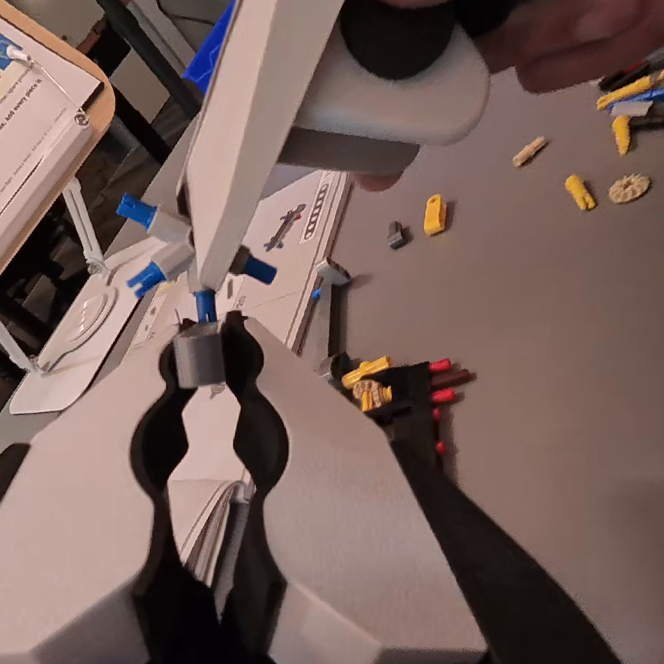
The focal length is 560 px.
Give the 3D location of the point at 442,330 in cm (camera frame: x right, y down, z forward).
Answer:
(4.5, 0.1, 26.7)

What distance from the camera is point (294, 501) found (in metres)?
0.083

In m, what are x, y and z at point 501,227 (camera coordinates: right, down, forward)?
(0.073, -0.046, 0.292)

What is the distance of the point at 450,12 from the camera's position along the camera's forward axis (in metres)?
0.133

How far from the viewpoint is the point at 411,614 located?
0.069 m

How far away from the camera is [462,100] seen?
140mm

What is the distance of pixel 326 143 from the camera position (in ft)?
0.515

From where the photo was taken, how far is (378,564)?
75 millimetres

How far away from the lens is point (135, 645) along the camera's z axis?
0.202 ft

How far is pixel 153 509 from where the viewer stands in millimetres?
77

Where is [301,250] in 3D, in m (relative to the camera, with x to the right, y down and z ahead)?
(-0.025, -0.052, 0.383)

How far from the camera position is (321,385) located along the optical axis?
113mm
